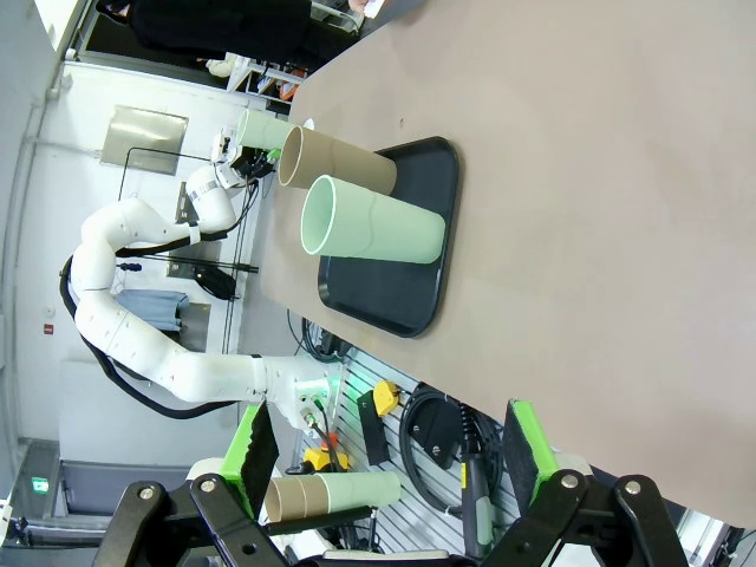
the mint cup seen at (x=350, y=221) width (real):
71 millimetres
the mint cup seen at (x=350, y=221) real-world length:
169 millimetres
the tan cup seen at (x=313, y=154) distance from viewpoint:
532 millimetres
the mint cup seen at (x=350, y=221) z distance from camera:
429 millimetres
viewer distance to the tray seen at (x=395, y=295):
593 millimetres
